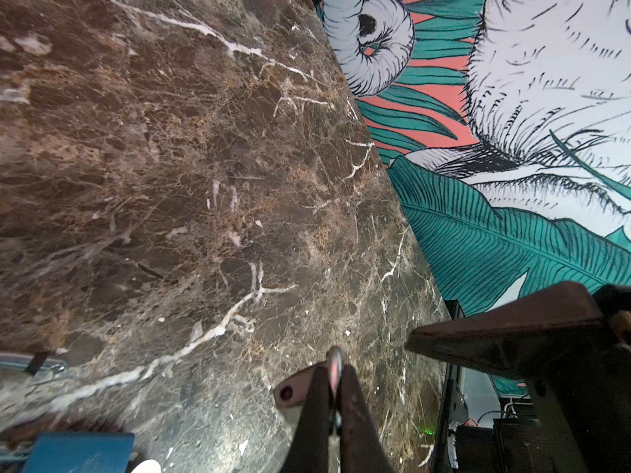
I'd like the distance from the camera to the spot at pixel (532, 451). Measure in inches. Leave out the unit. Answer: 12.4
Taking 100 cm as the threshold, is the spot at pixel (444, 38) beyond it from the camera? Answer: No.
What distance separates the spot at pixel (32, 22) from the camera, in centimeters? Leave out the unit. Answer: 17.3
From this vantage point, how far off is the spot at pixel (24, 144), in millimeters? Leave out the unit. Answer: 156
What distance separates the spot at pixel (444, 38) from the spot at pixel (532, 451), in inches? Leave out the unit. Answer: 23.9
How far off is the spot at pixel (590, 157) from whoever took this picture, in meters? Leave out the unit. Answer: 0.416
